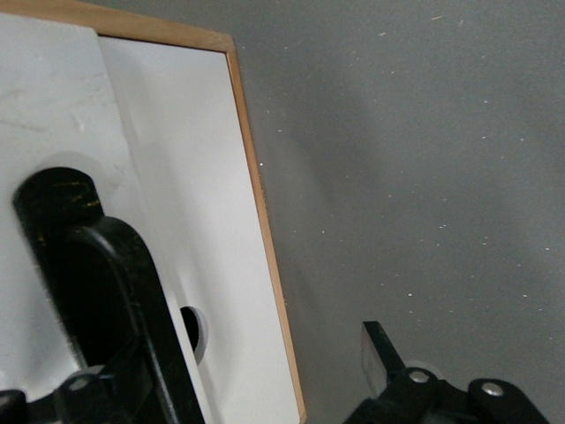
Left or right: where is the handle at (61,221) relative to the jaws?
left
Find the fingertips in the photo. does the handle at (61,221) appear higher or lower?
higher
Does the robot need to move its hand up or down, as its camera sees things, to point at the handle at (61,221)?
up
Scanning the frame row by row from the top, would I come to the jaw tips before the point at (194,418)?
yes
